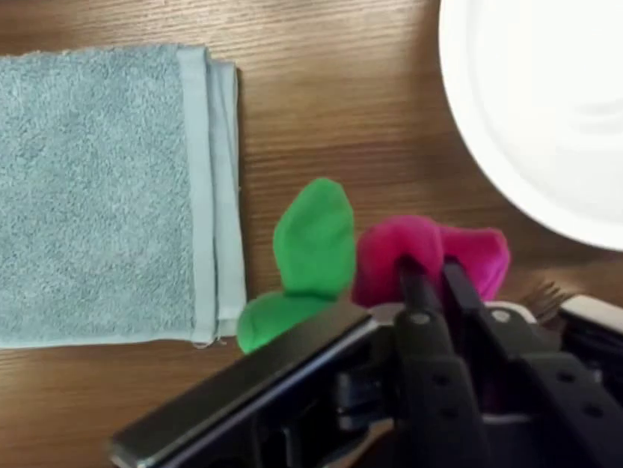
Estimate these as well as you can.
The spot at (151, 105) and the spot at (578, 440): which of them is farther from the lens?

spot at (151, 105)

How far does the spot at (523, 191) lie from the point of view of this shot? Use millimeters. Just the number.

270

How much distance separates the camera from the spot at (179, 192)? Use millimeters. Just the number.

327

